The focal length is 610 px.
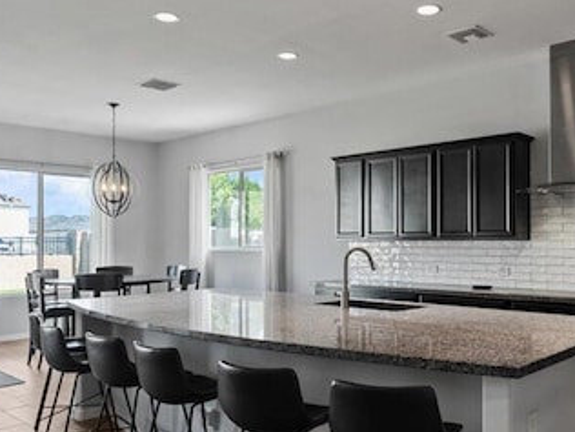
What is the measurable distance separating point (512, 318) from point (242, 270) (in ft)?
18.6

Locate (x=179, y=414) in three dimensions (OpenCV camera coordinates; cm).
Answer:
(-64, 119, 370)

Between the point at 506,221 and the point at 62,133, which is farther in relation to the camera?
the point at 62,133

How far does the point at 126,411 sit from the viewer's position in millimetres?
4241

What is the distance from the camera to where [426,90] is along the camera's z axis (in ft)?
19.5

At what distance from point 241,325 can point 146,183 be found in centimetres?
730

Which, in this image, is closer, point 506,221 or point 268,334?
point 268,334

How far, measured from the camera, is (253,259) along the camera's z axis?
8.22m

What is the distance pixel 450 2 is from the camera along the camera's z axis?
3.87m

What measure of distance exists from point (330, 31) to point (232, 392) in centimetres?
303

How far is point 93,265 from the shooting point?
9.23m

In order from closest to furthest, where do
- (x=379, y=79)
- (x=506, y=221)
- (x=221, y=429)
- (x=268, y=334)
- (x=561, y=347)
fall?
(x=561, y=347), (x=268, y=334), (x=221, y=429), (x=506, y=221), (x=379, y=79)

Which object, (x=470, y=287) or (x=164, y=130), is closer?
(x=470, y=287)

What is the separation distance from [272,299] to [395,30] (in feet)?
7.07

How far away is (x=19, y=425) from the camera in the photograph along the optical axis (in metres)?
4.50

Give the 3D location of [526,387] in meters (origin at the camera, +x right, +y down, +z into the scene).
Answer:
(0.87, 0.62, 2.11)

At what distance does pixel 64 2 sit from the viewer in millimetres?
4130

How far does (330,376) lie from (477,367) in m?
0.99

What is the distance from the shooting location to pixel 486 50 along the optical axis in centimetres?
479

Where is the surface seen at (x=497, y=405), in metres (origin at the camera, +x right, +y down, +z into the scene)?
(0.73, 0.66, 2.02)

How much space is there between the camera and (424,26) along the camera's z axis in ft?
14.2

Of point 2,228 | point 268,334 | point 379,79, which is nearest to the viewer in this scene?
point 268,334

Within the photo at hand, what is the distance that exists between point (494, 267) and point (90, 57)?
395 cm
